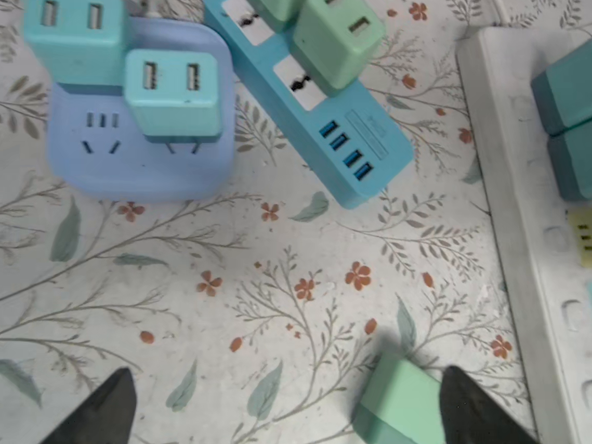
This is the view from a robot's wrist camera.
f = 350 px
Looking through the camera, the green plug at (399, 420) is about 0.184 m away.
The fingertips would draw even with the white power strip at (543, 254) after a forward move of 0.113 m.
Lining up the fingers on the green plug at (399, 420) means moving them 0.061 m right and 0.097 m down.
With the gripper as reference, the white power strip at (543, 254) sits to the right.
